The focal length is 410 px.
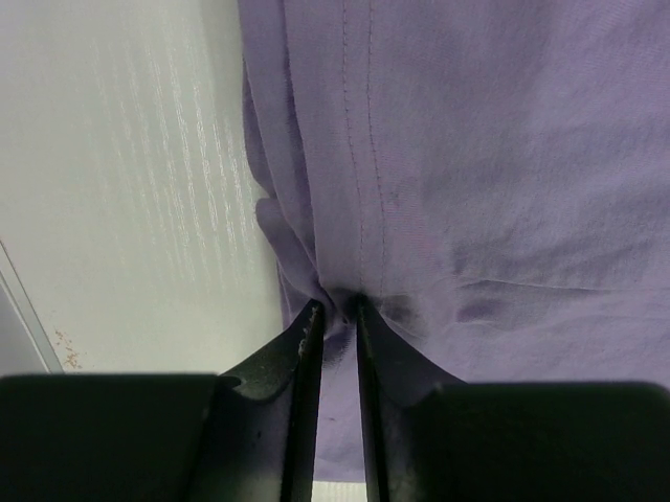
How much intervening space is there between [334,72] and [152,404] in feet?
0.33

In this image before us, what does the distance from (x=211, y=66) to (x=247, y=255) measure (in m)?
0.06

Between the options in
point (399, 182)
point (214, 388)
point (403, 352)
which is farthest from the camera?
point (399, 182)

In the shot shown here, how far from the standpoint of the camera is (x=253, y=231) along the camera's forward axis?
142 millimetres

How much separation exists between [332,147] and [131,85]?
0.204ft

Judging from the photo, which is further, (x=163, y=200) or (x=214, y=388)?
(x=163, y=200)

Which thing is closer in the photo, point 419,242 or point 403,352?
point 403,352

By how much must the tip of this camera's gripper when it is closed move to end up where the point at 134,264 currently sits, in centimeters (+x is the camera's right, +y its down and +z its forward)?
(-7.5, -1.4, 0.1)

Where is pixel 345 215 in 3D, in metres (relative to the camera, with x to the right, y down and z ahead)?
(0.002, -0.012, 0.132)

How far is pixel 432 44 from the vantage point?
0.357 ft

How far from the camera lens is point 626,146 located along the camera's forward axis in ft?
0.40

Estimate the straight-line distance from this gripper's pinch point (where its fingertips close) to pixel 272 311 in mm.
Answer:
26

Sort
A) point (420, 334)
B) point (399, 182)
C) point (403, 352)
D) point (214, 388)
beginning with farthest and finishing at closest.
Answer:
point (420, 334) → point (399, 182) → point (403, 352) → point (214, 388)

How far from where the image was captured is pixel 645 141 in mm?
119

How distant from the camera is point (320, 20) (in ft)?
0.34

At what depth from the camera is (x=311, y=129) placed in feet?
0.39

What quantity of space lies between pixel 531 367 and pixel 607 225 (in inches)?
2.61

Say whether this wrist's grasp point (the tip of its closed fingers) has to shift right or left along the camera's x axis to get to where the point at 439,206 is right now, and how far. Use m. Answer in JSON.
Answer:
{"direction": "right", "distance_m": 0.034}

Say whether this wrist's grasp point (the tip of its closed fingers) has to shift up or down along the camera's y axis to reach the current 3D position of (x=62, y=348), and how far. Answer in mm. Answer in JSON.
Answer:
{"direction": "down", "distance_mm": 23}

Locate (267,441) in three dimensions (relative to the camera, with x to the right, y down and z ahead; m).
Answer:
(-0.009, 0.024, 0.052)

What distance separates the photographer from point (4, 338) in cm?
17.2

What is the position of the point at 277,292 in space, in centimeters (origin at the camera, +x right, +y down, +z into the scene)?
(-2.4, 1.5, 15.4)

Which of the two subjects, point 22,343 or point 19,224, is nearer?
point 19,224

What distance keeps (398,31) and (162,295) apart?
0.402ft

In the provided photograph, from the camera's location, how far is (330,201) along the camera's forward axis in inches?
5.09

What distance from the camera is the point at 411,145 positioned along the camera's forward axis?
0.12 metres

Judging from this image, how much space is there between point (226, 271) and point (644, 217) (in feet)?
0.46
